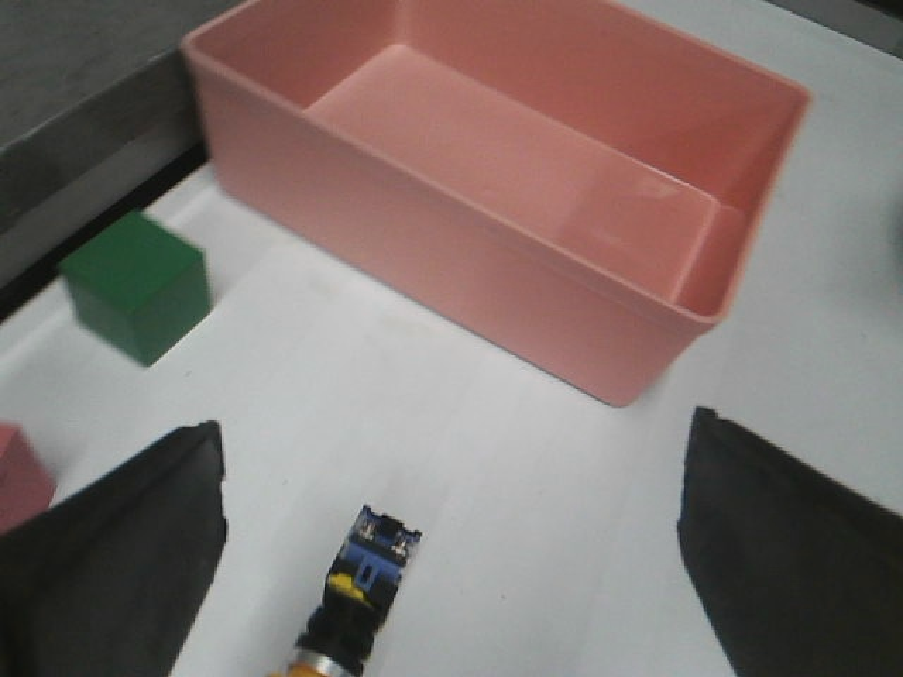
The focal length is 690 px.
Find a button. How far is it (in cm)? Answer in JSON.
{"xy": [361, 587], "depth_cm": 27.9}
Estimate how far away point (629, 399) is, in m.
0.379
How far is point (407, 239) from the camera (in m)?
0.375
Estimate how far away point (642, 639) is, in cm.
32.1
